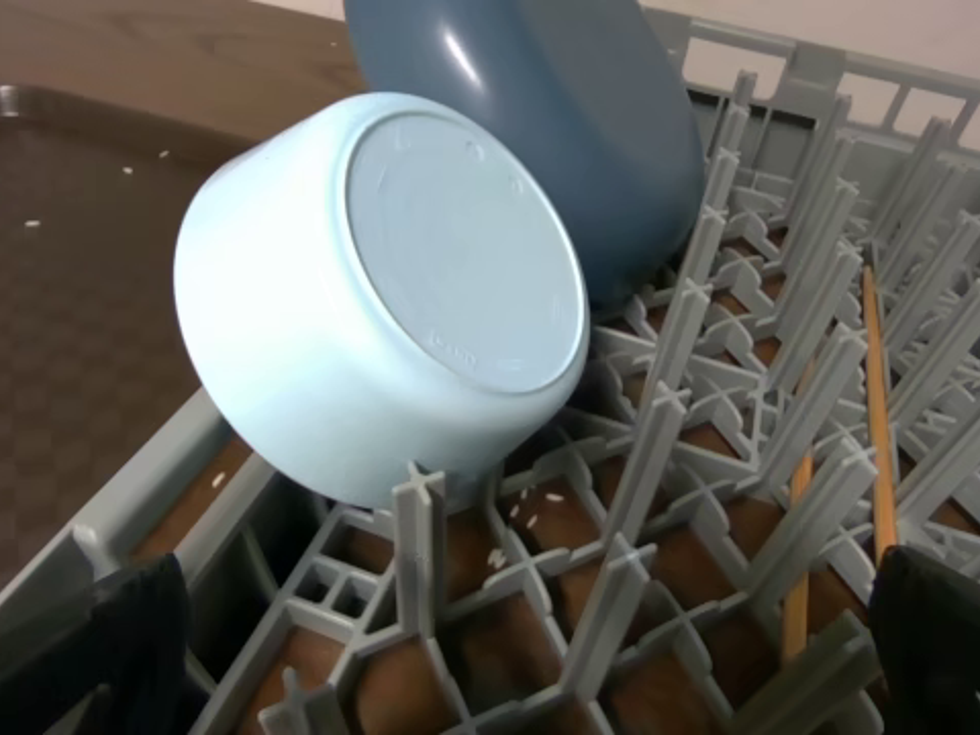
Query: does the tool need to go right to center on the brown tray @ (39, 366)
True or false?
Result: False
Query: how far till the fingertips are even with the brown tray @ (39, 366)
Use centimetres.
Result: 18.2
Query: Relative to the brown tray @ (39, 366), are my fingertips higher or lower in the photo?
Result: Lower
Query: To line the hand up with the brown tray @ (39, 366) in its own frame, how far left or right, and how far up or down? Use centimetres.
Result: left 21.4; down 4.7
